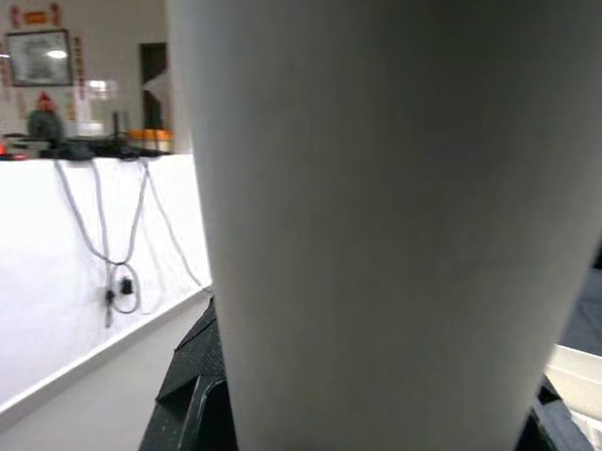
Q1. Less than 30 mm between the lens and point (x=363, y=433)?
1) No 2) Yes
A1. 1

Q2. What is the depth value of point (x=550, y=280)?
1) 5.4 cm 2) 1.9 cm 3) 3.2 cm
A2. 1

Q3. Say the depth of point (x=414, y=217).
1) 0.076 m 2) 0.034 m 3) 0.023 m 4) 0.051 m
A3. 4

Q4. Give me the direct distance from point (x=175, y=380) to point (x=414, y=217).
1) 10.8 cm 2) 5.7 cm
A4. 2

